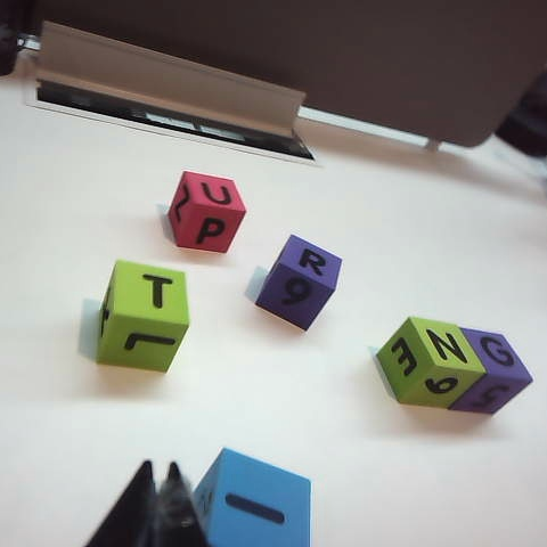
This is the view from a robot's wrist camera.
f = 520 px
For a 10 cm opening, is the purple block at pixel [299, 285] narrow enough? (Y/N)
Y
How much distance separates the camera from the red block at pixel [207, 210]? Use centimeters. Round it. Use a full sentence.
The red block at pixel [207, 210] has a depth from the camera of 45 cm.
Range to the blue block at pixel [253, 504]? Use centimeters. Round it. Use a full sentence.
In camera coordinates, the blue block at pixel [253, 504] has a depth of 26 cm.
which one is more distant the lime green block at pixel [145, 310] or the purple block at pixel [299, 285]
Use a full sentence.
Measured from the camera, the farther of the lime green block at pixel [145, 310] and the purple block at pixel [299, 285] is the purple block.
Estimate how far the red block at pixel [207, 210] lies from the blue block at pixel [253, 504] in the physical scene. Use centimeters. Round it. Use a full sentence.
The Euclidean distance from the blue block at pixel [253, 504] to the red block at pixel [207, 210] measures 26 cm.
